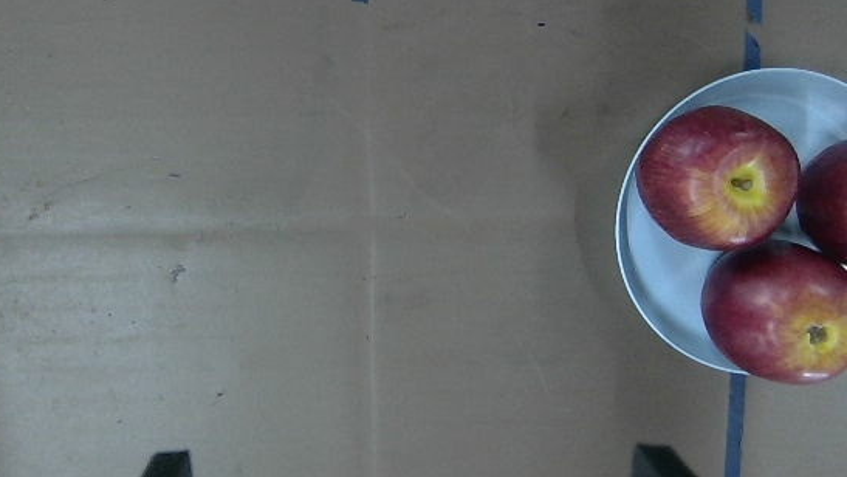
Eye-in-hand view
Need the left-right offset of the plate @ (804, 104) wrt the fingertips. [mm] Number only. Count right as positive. +253
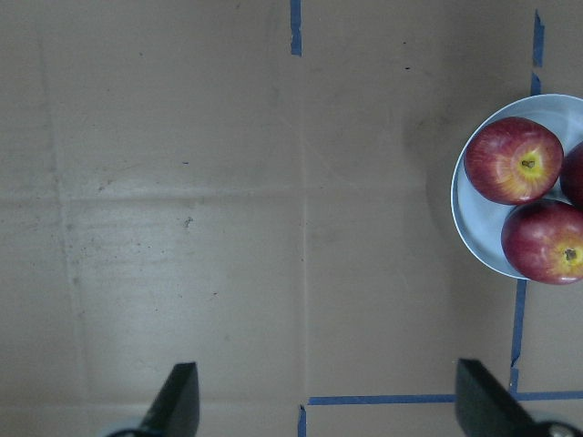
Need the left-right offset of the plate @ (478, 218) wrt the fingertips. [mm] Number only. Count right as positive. +176
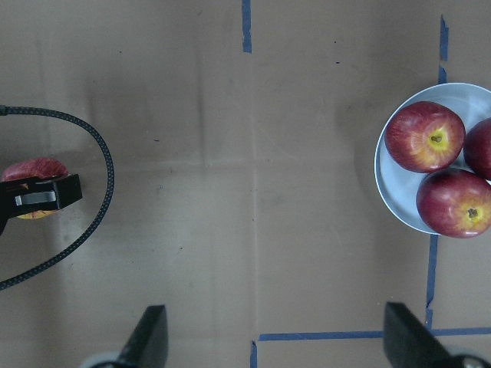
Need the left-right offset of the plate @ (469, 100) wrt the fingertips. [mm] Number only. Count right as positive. +252
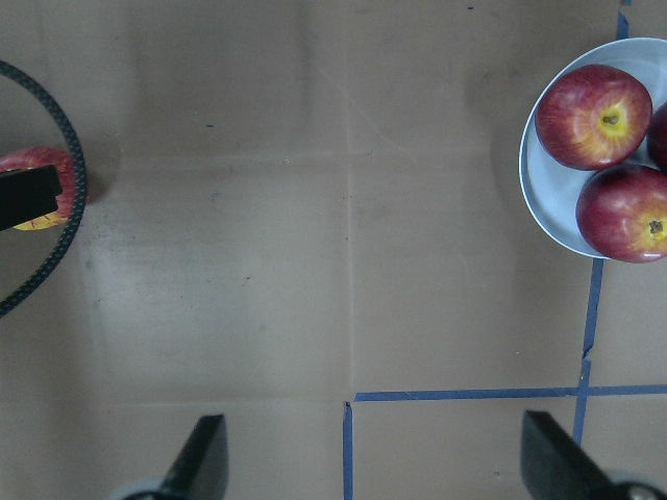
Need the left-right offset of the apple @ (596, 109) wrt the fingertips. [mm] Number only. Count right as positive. +176
